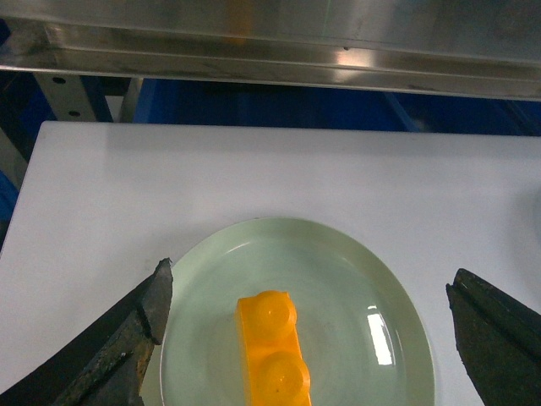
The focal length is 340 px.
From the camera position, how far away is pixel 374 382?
0.716 ft

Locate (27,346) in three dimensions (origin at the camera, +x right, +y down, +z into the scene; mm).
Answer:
(-146, 79, 201)

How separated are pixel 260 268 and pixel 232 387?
7.7 cm

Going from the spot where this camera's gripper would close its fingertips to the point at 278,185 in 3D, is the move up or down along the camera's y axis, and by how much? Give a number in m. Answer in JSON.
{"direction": "up", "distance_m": 0.044}

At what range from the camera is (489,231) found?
0.995 feet

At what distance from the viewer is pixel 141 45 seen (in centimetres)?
23.1

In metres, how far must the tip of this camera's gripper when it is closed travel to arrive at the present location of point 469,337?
0.045

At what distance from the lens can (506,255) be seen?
294 millimetres

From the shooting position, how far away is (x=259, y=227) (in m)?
0.248

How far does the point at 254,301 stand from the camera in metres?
0.179

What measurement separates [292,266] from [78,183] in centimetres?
17.3

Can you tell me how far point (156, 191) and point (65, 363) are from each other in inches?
8.28

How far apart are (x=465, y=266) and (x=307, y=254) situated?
136 mm

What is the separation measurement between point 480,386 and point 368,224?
205 mm

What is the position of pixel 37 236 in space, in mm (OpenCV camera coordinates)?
(-163, 17, 234)

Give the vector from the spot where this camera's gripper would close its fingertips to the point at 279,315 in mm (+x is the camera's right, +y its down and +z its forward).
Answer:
(-7, 30, 73)

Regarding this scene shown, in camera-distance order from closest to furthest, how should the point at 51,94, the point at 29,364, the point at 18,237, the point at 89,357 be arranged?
the point at 89,357 < the point at 29,364 < the point at 18,237 < the point at 51,94

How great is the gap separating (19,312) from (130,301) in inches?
7.11

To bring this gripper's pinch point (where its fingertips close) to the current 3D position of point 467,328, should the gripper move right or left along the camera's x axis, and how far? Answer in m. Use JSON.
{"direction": "right", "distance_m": 0.043}

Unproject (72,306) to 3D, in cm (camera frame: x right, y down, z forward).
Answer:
(-12.8, 6.0, 21.5)

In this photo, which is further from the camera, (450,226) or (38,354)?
(450,226)

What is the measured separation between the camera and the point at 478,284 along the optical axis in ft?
0.297

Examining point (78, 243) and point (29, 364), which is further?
point (78, 243)

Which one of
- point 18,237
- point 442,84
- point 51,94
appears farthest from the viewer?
point 51,94

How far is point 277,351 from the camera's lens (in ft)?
0.551

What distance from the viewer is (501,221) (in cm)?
31.2

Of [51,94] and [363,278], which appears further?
[51,94]
